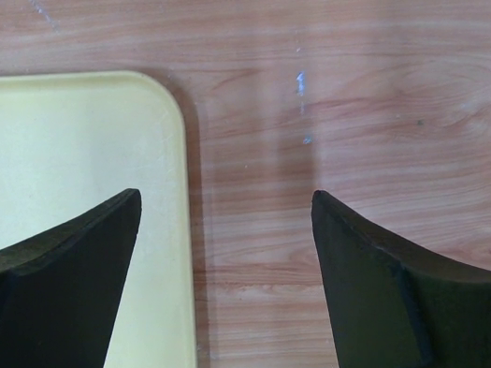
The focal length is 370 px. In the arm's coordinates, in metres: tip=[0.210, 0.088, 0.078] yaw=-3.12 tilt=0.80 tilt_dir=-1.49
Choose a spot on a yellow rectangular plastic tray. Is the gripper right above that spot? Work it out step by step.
Yellow rectangular plastic tray: pixel (40, 148)
Where the gripper would land: (236, 178)
Gap right in the image ~ -0.119 m
Gap up in the image ~ 0.018 m
Image right, in the arm's axes = (cos(yaw), sin(yaw)) = (cos(-3.12), sin(-3.12)) = (-1.000, -0.022)
Image up, in the arm's axes = (-sin(yaw), cos(yaw)) = (0.022, -1.000)
Move = gap right * image right + gap up * image up = -0.119 * (-1.000, -0.022) + 0.018 * (0.022, -1.000) = (0.119, -0.015) m
New position = tip + move = (0.210, 0.088) + (0.119, -0.015) = (0.329, 0.073) m
Length of the move = sqrt(0.119**2 + (-0.015)**2) = 0.120 m
Lined up (within 0.02 m)? 0.120 >= 0.02, so no
